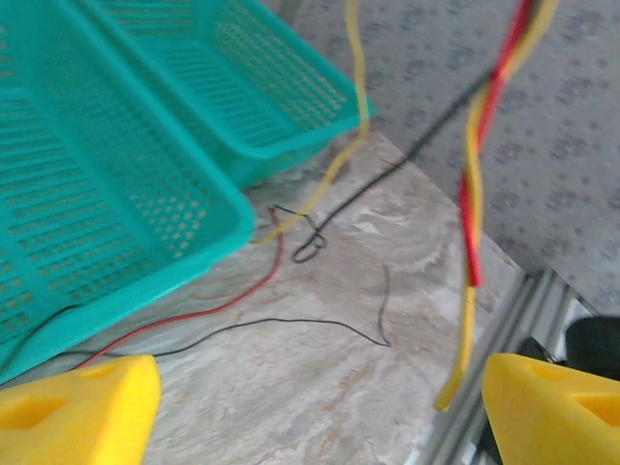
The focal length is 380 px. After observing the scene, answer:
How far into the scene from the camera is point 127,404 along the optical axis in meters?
0.08

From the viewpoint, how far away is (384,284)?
46.7 centimetres

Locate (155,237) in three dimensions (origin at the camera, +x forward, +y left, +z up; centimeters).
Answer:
(35.3, 14.8, -0.4)

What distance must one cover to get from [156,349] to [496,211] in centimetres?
62.5

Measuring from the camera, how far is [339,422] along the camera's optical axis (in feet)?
1.10

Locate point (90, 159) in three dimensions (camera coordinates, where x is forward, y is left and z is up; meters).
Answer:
(0.378, 0.225, 0.074)

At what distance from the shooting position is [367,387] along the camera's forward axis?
0.37 m

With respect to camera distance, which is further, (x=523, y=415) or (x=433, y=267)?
(x=433, y=267)

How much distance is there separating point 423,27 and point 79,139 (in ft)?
1.91

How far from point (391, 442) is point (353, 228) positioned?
255 mm

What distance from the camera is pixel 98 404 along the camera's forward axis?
7.0 cm

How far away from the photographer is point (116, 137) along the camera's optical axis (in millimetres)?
352

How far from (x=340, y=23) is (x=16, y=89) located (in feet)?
1.92

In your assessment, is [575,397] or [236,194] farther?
[236,194]

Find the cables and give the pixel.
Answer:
(471, 198)

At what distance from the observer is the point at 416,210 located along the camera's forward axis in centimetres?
59.7

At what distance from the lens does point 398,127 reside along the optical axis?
2.508 ft

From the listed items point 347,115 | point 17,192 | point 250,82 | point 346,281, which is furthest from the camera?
point 250,82
